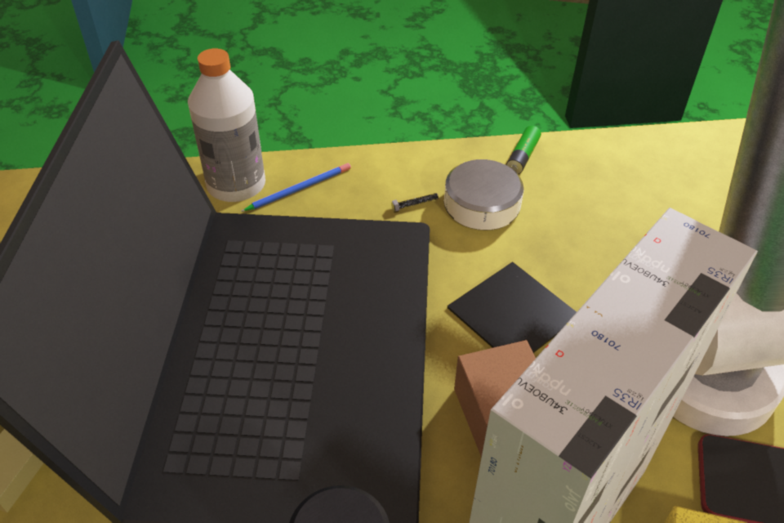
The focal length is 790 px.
Operator: To grasp the can at (483, 194), what opening width is needed? (Unit: cm) Don't use digits.
Robot: eight centimetres
Operator: How far off is the pen at (297, 187) from whoever took this picture? (Unit: cm) Don't use digits.
Robot: eighty-eight centimetres
